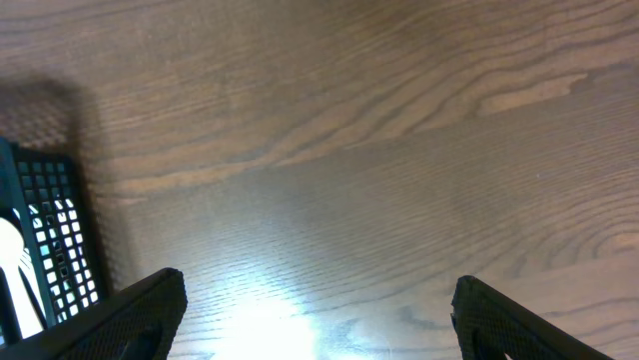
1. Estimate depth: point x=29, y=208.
~26.2 centimetres
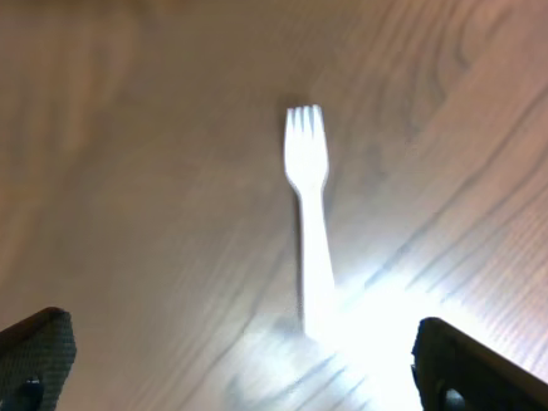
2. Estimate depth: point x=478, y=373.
~7.5 centimetres
